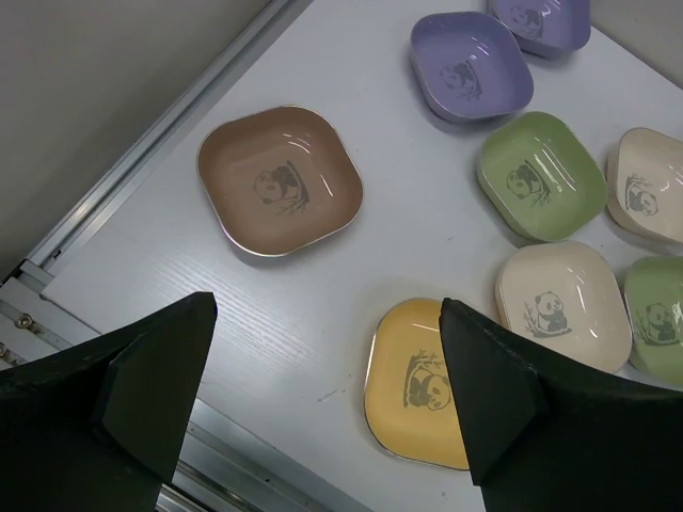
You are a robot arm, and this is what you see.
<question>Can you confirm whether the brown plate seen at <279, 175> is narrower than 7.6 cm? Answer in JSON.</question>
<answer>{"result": false}</answer>
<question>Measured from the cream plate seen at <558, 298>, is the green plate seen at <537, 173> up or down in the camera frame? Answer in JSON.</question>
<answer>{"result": "up"}</answer>
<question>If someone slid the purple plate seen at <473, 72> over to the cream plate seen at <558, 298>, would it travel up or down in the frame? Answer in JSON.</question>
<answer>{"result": "down"}</answer>
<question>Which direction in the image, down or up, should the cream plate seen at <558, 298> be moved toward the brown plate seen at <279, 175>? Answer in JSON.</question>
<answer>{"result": "up"}</answer>
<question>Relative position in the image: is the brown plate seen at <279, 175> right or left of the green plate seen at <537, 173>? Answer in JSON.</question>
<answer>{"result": "left"}</answer>
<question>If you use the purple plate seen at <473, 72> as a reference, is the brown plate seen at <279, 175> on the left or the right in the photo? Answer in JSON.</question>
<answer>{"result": "left"}</answer>
